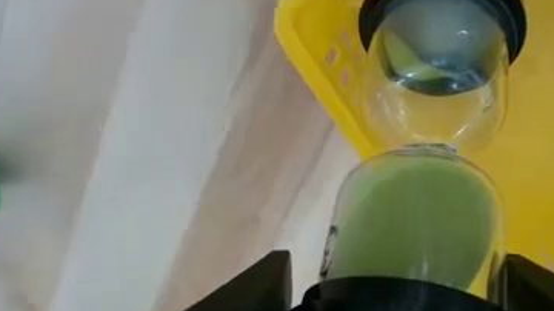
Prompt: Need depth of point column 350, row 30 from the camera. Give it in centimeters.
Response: 16.0 cm

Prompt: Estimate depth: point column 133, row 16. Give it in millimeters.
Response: 188 mm

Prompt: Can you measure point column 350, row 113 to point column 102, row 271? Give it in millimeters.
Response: 148 mm

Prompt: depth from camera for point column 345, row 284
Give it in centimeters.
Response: 8.3 cm

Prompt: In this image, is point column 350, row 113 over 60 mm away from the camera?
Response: yes

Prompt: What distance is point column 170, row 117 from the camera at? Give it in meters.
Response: 0.200 m

